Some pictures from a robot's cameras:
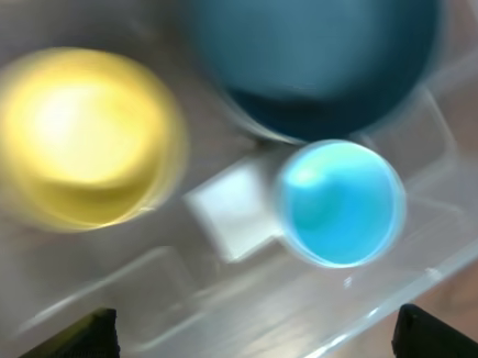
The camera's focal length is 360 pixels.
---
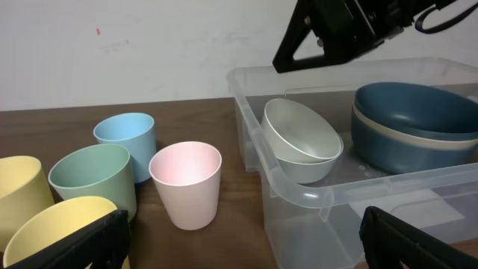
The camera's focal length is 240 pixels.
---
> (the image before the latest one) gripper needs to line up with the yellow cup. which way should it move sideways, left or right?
left
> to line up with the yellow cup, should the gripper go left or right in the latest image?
left
